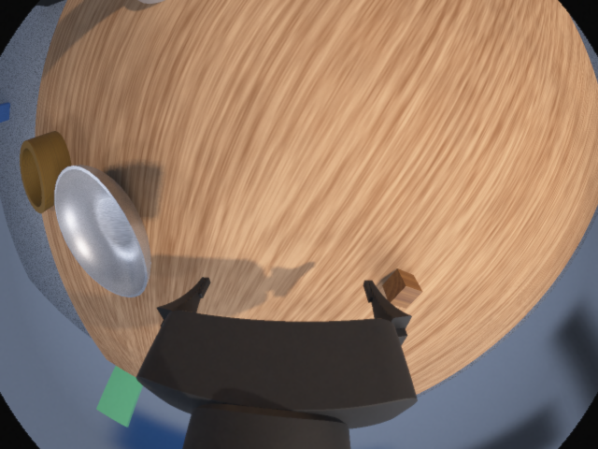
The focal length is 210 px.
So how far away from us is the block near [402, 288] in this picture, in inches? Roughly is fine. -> 7
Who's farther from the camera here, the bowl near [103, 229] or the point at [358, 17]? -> bowl near [103, 229]
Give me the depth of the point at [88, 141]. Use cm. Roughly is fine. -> 13
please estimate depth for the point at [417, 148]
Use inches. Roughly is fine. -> 6
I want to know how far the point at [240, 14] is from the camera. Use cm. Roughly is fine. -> 10
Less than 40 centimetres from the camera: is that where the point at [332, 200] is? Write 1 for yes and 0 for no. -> 1
